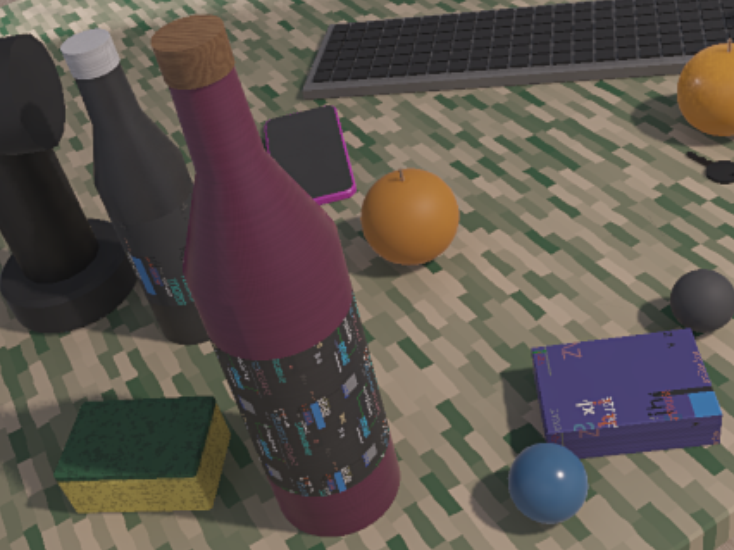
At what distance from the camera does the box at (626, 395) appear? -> 21.2 inches.
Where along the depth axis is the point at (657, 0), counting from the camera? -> 35.0 inches.
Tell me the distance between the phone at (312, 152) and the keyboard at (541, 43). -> 9.6 inches.
